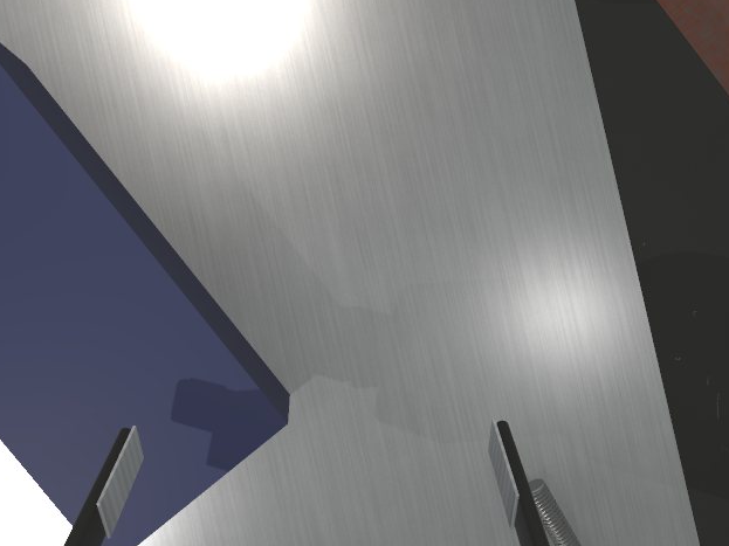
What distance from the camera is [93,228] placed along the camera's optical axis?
150 mm

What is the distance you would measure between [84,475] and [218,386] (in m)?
0.04

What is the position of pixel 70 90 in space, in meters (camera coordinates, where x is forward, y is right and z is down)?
(0.193, -0.097, -0.060)

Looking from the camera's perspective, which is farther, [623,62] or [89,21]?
[623,62]

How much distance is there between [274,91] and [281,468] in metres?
0.13

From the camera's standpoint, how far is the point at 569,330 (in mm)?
210

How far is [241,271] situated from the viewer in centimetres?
19.8

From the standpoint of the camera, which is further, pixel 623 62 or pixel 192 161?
pixel 623 62

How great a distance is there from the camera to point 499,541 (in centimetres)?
20.5

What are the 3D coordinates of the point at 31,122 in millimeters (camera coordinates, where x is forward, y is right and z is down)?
(149, -85, -38)

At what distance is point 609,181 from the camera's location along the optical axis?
0.21 m

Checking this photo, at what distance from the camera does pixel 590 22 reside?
0.22m

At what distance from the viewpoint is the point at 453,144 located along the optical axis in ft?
0.68

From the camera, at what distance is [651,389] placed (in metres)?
0.21

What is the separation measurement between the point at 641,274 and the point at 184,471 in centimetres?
17.0

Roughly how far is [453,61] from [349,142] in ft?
0.16
